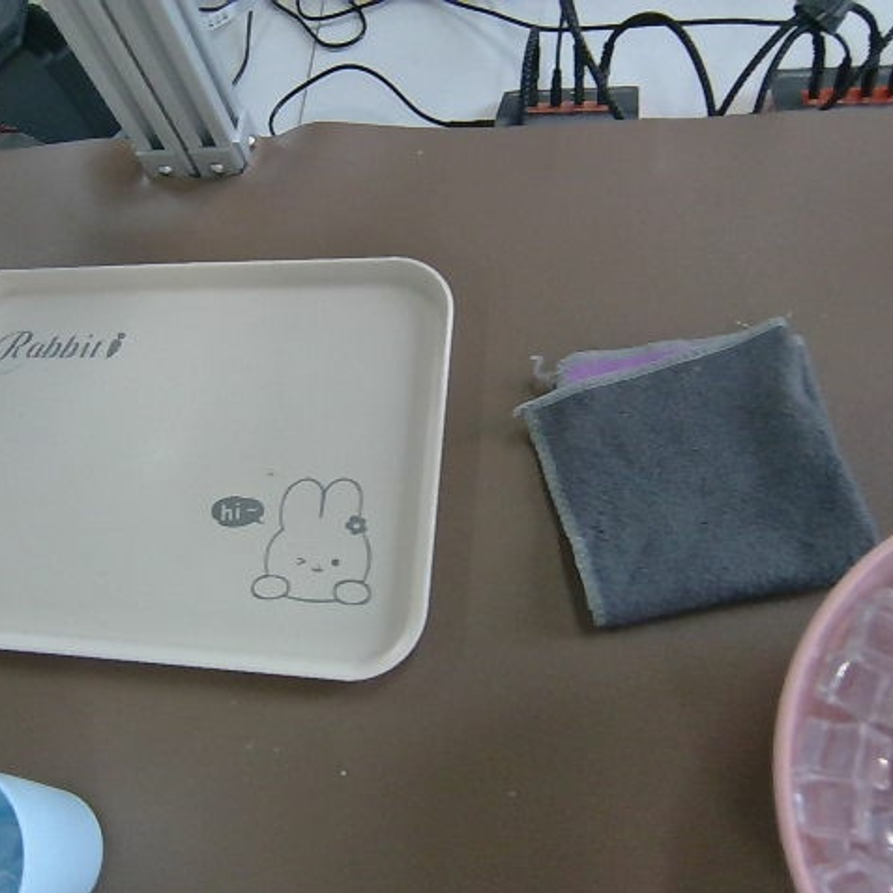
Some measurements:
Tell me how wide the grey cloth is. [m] 0.125 metres
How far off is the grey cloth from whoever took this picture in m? 0.389 metres
